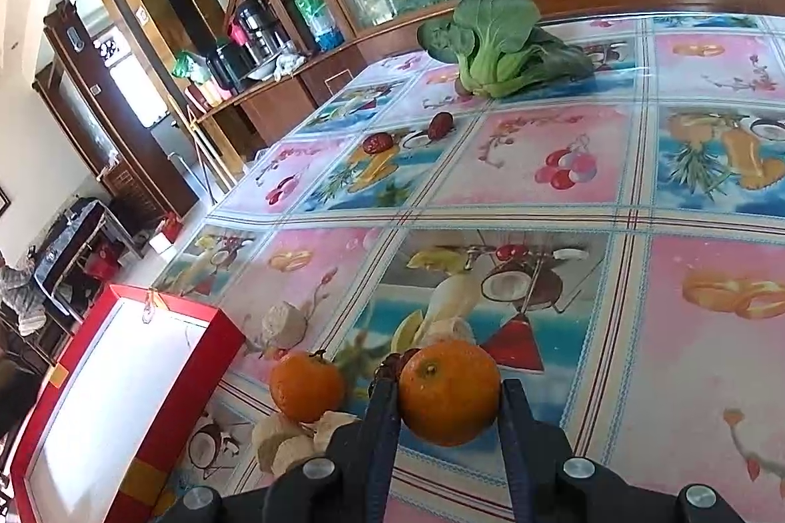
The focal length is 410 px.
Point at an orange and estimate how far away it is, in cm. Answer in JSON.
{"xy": [449, 391], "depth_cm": 10.7}
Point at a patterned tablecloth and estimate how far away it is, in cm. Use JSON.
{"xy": [720, 368], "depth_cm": 12.8}
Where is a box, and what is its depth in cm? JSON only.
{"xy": [119, 433], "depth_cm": 22.1}
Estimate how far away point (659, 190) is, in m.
0.199
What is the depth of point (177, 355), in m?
0.258
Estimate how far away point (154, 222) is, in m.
3.137
